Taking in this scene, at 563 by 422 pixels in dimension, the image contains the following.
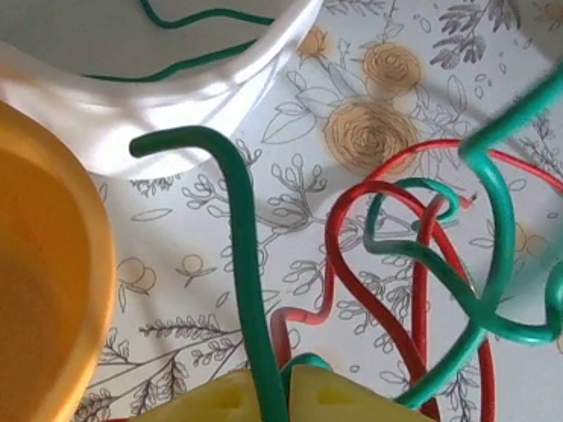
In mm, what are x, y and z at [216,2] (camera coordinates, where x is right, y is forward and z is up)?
(-29, 254, 91)

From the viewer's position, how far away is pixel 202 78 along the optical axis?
153mm

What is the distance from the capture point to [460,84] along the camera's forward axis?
0.849 ft

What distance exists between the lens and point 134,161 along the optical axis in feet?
0.608

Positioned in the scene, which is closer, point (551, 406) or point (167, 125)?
point (167, 125)

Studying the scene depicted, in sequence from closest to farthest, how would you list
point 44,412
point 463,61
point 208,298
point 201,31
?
point 44,412 < point 208,298 < point 201,31 < point 463,61

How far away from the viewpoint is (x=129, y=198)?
0.677 feet

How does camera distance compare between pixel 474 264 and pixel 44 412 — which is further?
pixel 474 264

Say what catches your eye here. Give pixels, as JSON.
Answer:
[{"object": "green cable", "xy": [242, 263]}]

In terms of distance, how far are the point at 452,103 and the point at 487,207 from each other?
5.0 cm

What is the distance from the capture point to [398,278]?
0.686ft

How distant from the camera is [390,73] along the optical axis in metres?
0.255

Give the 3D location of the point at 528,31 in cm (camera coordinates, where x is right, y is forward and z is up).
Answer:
(11.9, 28.3, 8.7)

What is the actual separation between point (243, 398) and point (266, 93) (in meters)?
0.170

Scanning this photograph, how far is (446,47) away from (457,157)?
6.0 cm

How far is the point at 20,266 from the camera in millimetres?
182

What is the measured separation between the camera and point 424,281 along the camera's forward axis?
0.679 ft
